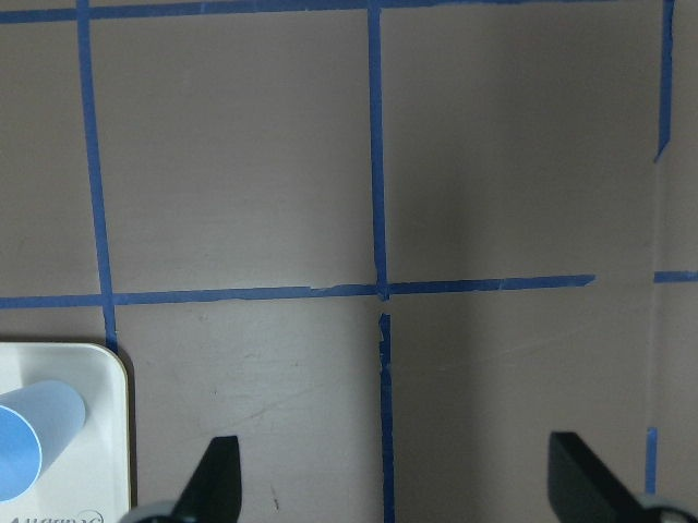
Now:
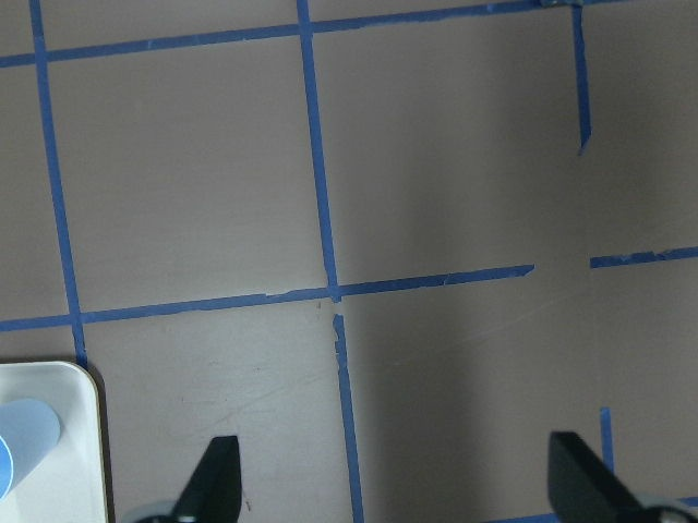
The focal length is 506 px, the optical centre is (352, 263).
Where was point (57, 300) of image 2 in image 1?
[88, 278]
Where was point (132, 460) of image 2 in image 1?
[159, 449]
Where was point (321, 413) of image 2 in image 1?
[359, 414]
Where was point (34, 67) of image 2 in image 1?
[75, 23]
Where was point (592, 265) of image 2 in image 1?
[656, 279]
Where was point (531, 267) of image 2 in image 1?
[592, 277]
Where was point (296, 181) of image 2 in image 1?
[351, 169]
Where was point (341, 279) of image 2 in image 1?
[392, 277]
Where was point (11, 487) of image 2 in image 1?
[40, 473]
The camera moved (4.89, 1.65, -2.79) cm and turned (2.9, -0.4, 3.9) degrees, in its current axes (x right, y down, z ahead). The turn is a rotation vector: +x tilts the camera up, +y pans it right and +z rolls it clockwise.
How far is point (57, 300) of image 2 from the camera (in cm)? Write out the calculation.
Match in image 1: (88, 278)
Lens distortion: small
With the camera's turn undone = (88, 278) rotated by (-2.9, 0.4, -3.9) degrees = (94, 321)
Shift in x = 94 - 57 = 37 px
Pixels from centre = 94 - 352 = -258 px
Depth = (focal length * move right - pixels from centre * move ahead) / shift = (506 * 4.89 - (-258) * (-2.79)) / 37 = (2474.34 - 719.82) / 37 = 1754.52 / 37 = 47.4 cm
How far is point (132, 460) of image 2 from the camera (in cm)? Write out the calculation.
Match in image 1: (159, 449)
Lens distortion: small
With the camera's turn undone = (159, 449) rotated by (-2.9, 0.4, -3.9) degrees = (173, 491)
Shift in x = 173 - 132 = 41 px
Pixels from centre = 173 - 352 = -179 px
Depth = (focal length * move right - pixels from centre * move ahead) / shift = (506 * 4.89 - (-179) * (-2.79)) / 41 = (2474.34 - 499.41) / 41 = 1974.93 / 41 = 48.2 cm
